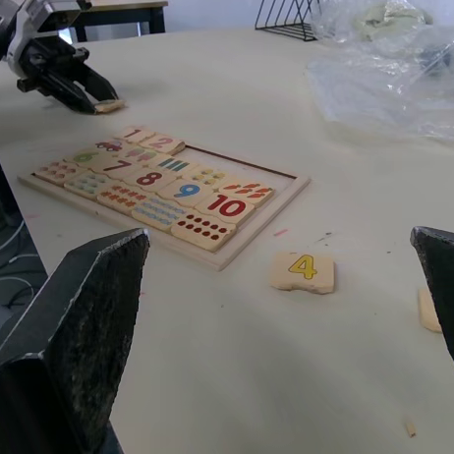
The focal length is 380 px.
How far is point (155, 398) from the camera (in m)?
0.158
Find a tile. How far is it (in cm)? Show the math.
Position in the image: (296, 271)
Opposite edges: (271, 269), (334, 275)
Span in pixels = sqrt((334 - 271)**2 + (275 - 269)**2) = 63 px
Physical span ~ 3.6 cm
Depth = focal length * physical span / span in pixels = 380 * 3.6 / 63 = 21.7 cm
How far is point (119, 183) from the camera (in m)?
0.296
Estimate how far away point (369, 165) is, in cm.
33.3
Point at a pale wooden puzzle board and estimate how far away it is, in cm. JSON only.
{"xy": [287, 184], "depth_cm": 30.5}
